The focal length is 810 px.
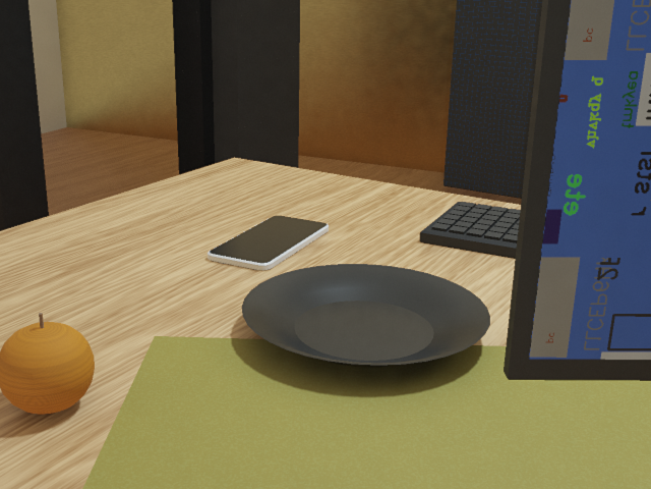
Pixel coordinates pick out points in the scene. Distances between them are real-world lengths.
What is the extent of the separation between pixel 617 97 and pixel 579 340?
11.3cm

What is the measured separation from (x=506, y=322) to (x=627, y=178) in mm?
344

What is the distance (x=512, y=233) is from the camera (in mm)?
858

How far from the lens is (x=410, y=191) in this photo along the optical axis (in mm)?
1071

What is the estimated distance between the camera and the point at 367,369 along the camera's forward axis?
0.603 metres

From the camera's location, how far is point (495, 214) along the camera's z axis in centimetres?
92.2

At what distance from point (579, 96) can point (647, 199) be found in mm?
57

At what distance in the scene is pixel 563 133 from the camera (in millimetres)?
350

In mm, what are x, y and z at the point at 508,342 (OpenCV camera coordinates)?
(86, 46, 389)

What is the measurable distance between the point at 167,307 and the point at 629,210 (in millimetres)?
438

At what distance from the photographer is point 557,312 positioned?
0.378 m

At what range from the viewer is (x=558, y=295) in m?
0.375

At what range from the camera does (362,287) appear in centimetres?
72.5

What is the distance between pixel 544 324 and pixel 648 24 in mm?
136

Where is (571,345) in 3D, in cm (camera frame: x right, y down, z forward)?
(11.4, 4.7, 38.4)

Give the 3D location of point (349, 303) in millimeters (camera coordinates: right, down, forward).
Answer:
(21, 51, 708)

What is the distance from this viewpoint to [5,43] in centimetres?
215.1
